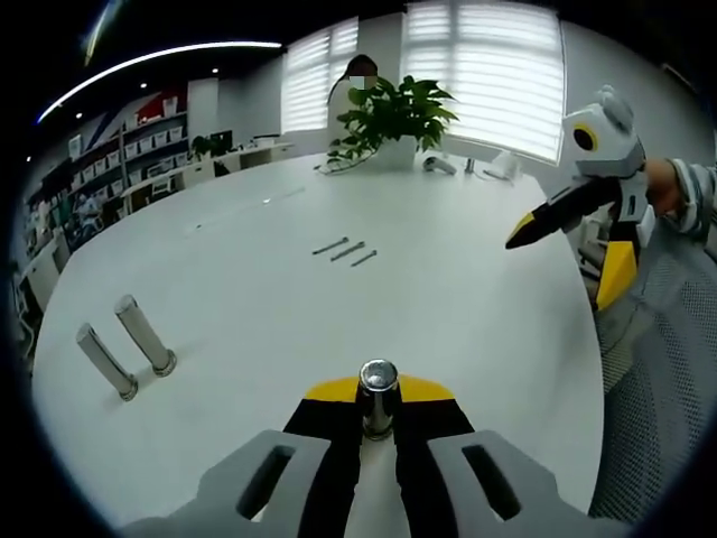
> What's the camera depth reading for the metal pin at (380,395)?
0.076 m
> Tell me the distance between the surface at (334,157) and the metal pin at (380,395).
0.707 m
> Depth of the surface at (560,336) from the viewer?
0.165 m
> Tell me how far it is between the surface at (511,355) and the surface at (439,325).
0.065 m
